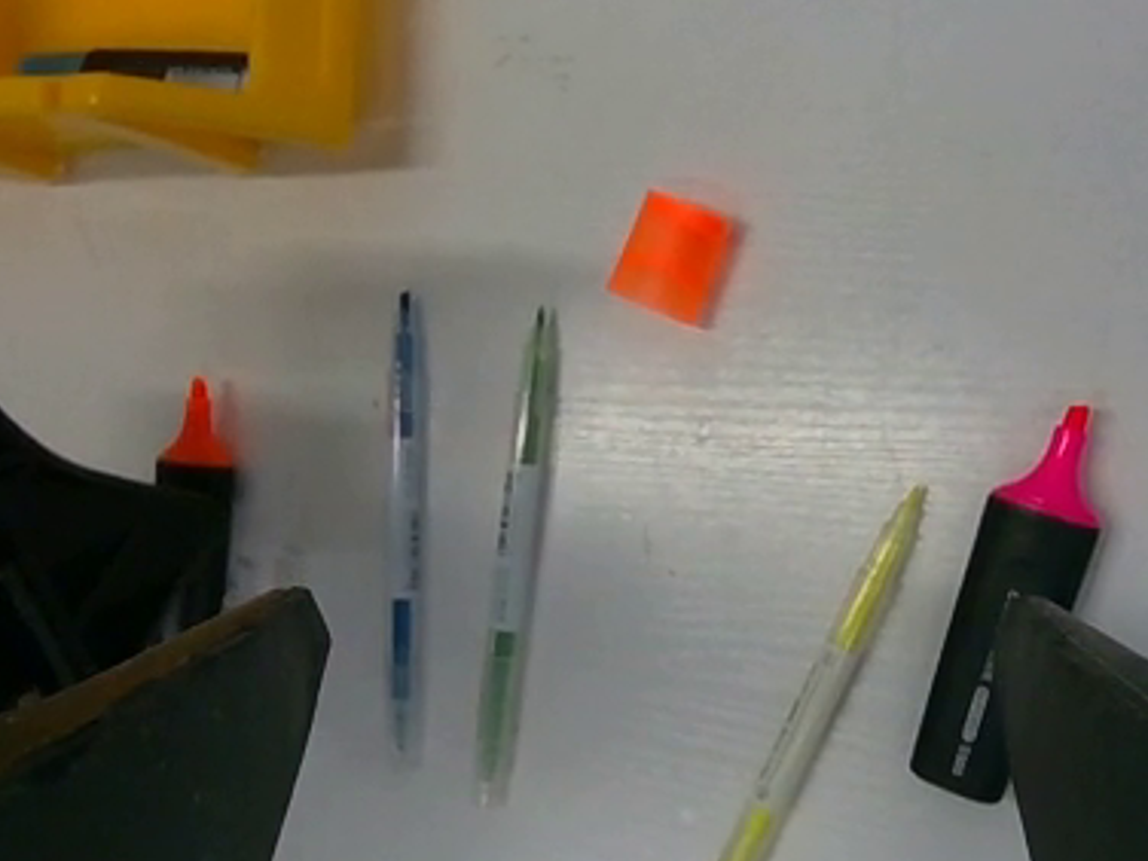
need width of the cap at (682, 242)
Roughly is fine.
28 millimeters

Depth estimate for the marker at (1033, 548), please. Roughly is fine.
284 millimeters

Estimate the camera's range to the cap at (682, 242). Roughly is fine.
326 millimeters

